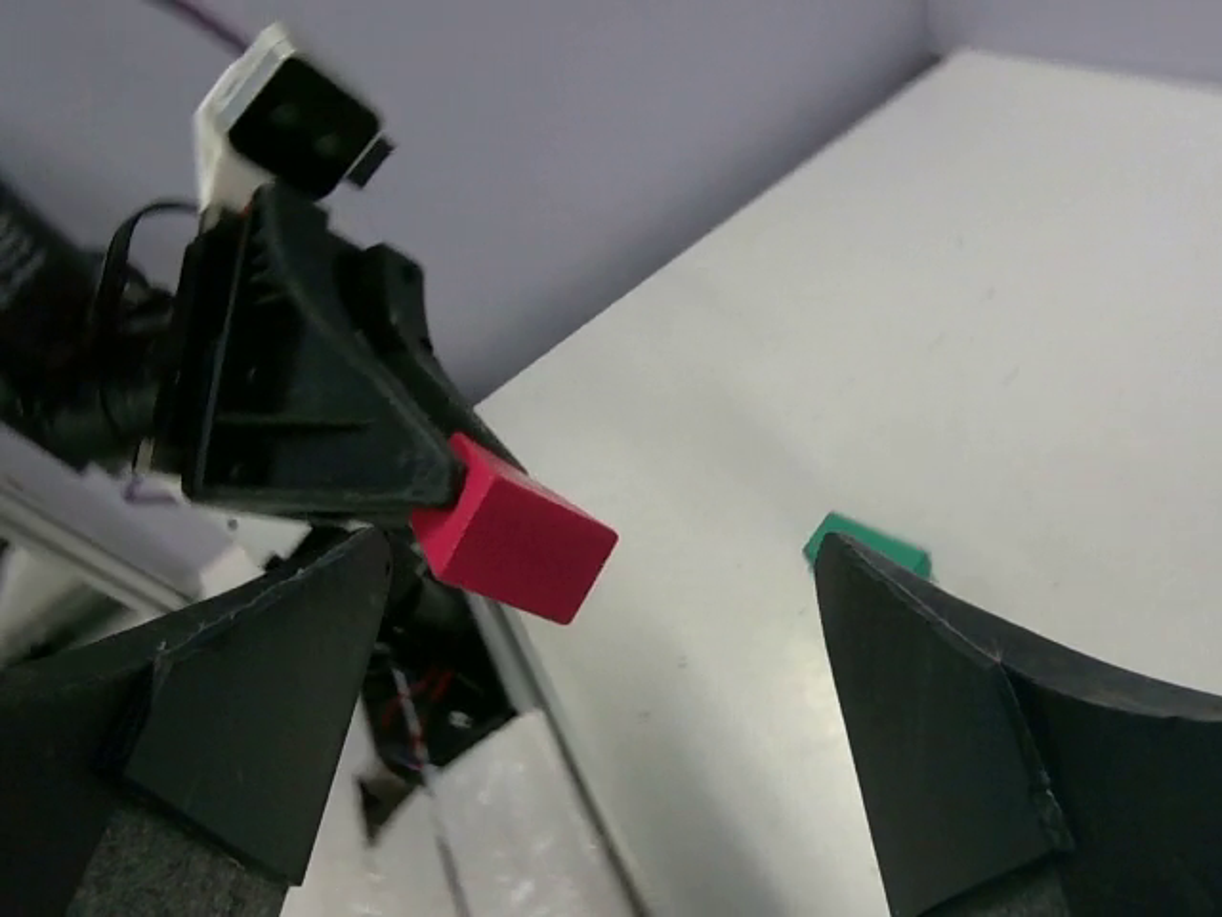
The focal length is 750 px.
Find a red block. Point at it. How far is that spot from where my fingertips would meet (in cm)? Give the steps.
Where the fingertips would meet: at (598, 549), depth ≈ 14.9 cm
Red block: at (512, 541), depth ≈ 19.2 cm
Ahead = object depth − fingertip depth = 19.2 − 14.9 = 4.3 cm
Right of the fingertips ≈ -2.4 cm
Down from the fingertips ≈ 0.4 cm
Total distance = √(ahead² + right² + down²) = √(4.3² + (-2.4)² + 0.4²) = 4.9 cm
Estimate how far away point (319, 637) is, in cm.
11.8
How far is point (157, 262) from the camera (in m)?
0.606
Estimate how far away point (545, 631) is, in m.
0.550
